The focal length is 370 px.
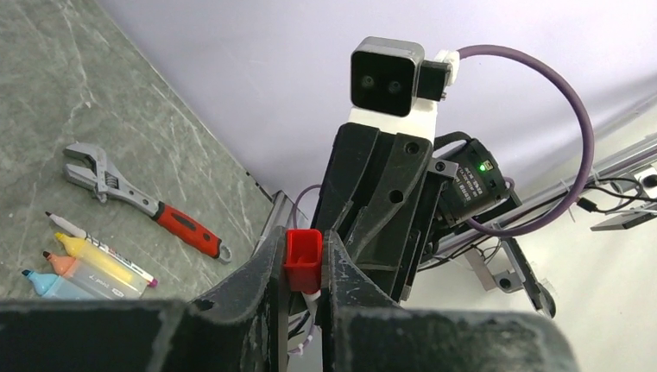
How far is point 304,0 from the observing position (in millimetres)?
641

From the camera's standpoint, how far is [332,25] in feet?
2.149

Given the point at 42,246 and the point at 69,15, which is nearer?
the point at 42,246

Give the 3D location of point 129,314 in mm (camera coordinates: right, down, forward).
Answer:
(-18, 12, 33)

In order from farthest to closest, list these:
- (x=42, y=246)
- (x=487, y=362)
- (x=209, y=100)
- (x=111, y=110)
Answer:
(x=209, y=100) → (x=111, y=110) → (x=42, y=246) → (x=487, y=362)

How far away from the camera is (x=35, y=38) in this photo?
47.2cm

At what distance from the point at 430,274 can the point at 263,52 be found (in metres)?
0.706

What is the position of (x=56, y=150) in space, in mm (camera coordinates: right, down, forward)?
(-306, -40, 413)

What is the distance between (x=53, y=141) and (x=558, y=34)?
0.776 m

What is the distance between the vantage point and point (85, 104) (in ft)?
1.586

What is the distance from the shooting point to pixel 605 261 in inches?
39.76

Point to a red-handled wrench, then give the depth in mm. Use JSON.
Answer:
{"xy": [145, 204], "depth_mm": 472}

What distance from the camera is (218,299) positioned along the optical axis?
0.259 ft

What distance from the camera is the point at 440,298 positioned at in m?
1.045

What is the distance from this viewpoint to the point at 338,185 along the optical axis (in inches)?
8.12

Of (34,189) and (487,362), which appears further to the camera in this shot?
(34,189)

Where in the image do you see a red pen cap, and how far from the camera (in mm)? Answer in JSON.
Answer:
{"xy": [303, 259], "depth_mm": 107}

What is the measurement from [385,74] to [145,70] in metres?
0.547

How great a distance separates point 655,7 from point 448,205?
2.129ft
